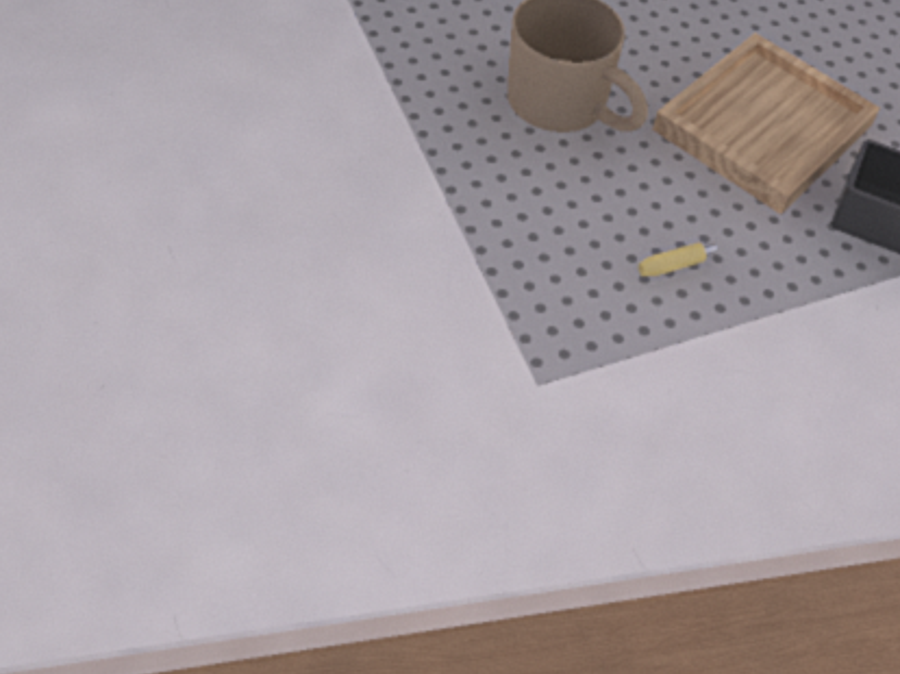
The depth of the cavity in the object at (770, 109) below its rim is 0.009 metres.
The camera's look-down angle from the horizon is 55°.
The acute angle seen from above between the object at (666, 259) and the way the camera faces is 64°.
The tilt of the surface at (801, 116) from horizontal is 0°.
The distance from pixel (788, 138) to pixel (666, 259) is 0.149 metres.
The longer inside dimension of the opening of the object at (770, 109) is 0.103 metres.
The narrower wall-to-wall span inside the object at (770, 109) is 0.088 metres.
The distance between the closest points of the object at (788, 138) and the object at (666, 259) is 0.058 metres.
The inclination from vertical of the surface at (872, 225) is 0°.
